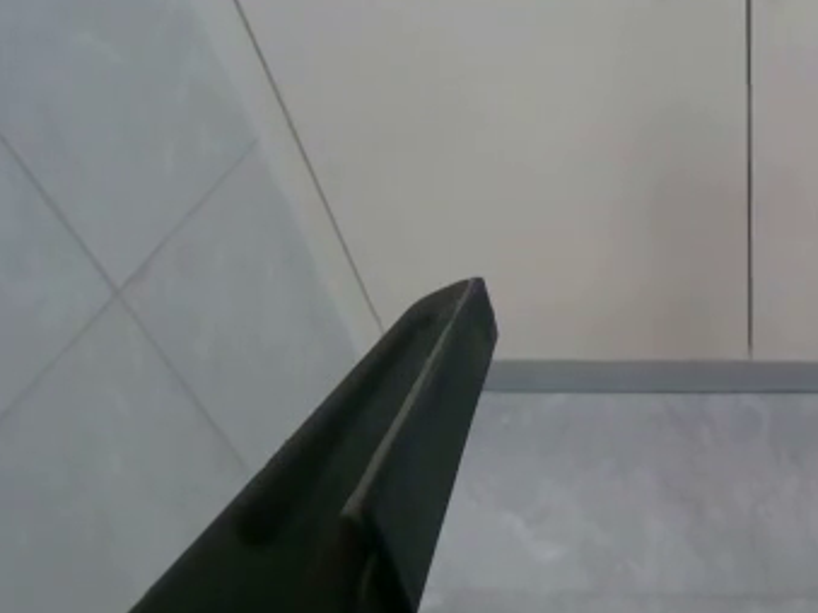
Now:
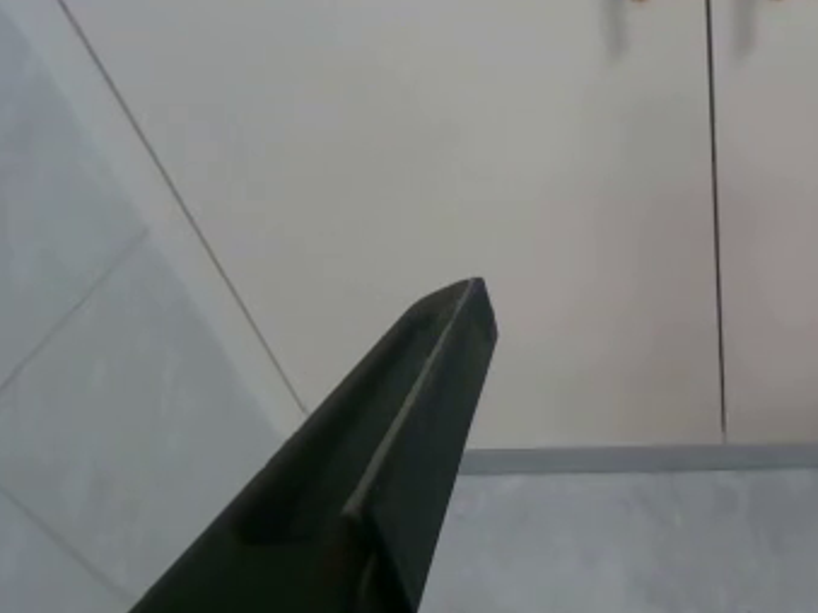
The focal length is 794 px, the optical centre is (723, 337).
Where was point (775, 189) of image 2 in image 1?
[803, 112]
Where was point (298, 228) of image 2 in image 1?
[385, 140]
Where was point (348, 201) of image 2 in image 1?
[431, 116]
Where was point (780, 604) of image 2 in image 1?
[797, 507]
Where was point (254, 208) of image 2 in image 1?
[350, 121]
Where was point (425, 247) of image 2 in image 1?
[495, 160]
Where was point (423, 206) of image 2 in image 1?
[495, 122]
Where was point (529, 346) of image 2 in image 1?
[580, 258]
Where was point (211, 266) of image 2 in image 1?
[307, 175]
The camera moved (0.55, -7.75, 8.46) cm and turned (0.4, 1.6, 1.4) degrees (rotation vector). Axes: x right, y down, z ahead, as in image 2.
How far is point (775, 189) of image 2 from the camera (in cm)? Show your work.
Same point in image 1: (803, 112)
Lens distortion: small
With the camera's turn undone = (803, 112) rotated by (-0.4, -1.6, -1.4) degrees = (775, 117)
Shift in y = 117 − 189 = -72 px
Pixels from centre = 117 − 337 = -220 px
Depth = (focal length × move down − pixels from centre × move ahead) / shift = (794 × (-7.75) − (-220) × 8.46) / (-72) = (-6153.5 − (-1861.2)) / (-72) = -4292.3 / (-72) = 59.6 cm
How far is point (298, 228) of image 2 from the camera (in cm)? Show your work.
Same point in image 1: (385, 140)
Lens distortion: small
With the camera's turn undone = (385, 140) rotated by (-0.4, -1.6, -1.4) degrees = (354, 152)
Shift in y = 152 − 228 = -76 px
Pixels from centre = 152 − 337 = -185 px
Depth = (focal length × move down − pixels from centre × move ahead) / shift = (794 × (-7.75) − (-185) × 8.46) / (-76) = (-6153.5 − (-1565.1)) / (-76) = -4588.4 / (-76) = 60.4 cm
